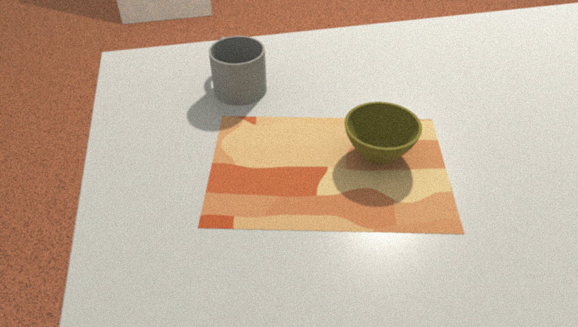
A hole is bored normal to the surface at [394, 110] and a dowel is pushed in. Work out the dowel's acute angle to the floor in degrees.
16
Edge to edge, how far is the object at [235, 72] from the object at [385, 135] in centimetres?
16.5
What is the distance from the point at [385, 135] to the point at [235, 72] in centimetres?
24.1
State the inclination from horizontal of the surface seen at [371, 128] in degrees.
57
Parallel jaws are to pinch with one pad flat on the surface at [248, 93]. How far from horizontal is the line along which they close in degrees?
0
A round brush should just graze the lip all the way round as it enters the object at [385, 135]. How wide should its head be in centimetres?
9.5
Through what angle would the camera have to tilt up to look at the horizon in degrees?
43
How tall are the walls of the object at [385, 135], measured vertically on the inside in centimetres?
4.7
